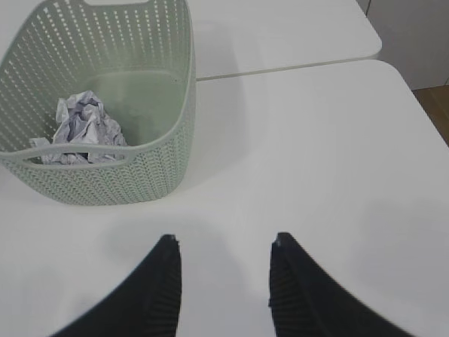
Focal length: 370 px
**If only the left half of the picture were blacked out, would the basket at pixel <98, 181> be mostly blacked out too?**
yes

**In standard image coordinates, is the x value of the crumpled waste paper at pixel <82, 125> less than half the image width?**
yes

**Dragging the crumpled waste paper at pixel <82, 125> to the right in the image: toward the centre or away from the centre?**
toward the centre

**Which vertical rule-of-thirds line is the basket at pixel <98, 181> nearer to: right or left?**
left

